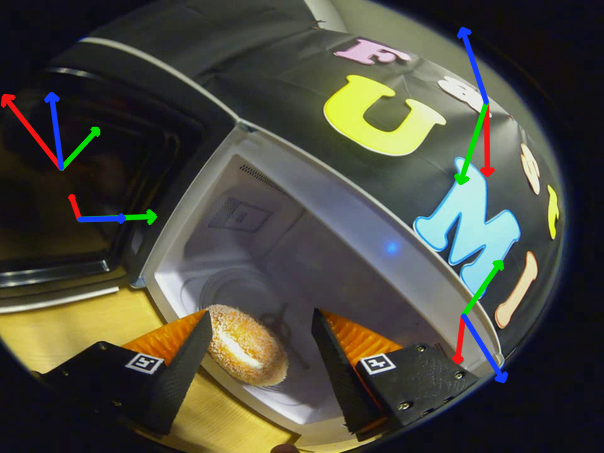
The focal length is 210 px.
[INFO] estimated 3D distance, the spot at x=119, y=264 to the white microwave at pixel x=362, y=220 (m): 0.21
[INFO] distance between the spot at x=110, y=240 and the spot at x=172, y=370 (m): 0.14
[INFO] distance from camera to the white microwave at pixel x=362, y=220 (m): 0.11
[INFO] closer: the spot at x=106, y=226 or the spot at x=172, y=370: spot at x=172, y=370
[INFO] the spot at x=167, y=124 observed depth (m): 0.09
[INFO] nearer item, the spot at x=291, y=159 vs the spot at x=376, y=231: spot at x=376, y=231
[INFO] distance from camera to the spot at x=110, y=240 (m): 0.11
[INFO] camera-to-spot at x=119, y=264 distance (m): 0.13
